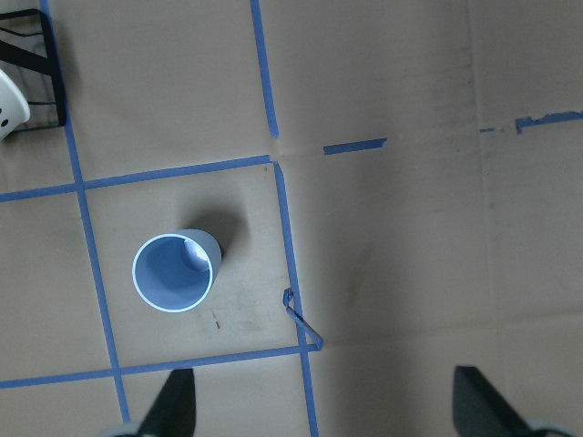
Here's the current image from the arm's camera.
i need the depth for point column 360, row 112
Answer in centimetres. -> 48.8 centimeters.
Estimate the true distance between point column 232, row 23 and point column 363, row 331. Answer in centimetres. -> 39.7 centimeters.
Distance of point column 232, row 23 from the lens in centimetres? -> 47.8 centimeters.
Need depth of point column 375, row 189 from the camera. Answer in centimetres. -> 49.9 centimeters.
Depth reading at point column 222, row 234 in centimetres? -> 51.1 centimeters.
